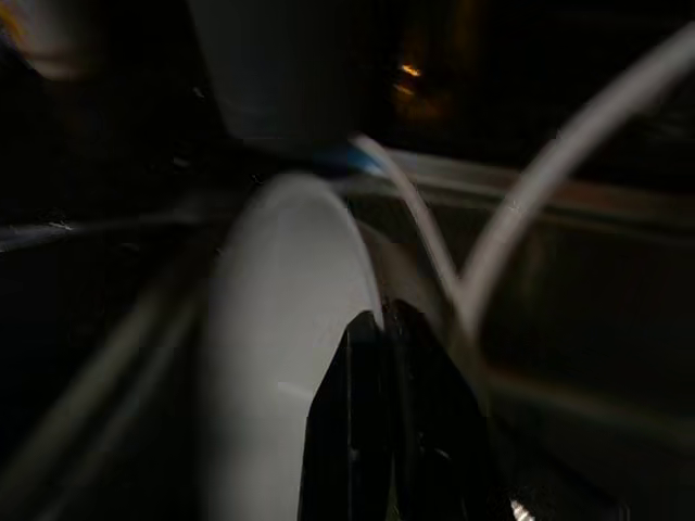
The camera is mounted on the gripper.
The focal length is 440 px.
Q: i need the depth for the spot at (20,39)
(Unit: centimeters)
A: 34.3 centimeters
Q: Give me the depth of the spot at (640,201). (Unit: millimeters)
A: 256 millimeters
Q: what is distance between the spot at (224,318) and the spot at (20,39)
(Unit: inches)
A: 12.1 inches
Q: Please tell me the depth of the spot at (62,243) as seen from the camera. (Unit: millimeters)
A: 220 millimeters
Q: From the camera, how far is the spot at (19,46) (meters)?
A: 0.348 meters
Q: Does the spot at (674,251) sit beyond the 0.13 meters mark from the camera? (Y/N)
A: Y
